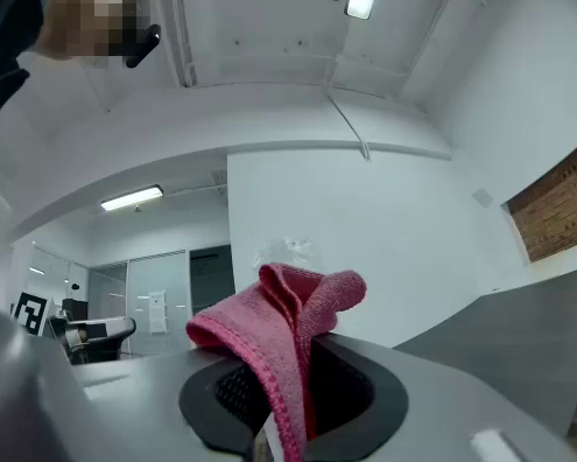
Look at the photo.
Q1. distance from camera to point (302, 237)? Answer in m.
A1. 0.92 m.

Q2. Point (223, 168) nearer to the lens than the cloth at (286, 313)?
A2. Nope.

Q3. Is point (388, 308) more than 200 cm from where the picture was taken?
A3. Nope.

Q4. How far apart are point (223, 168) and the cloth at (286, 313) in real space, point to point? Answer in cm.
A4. 135 cm.

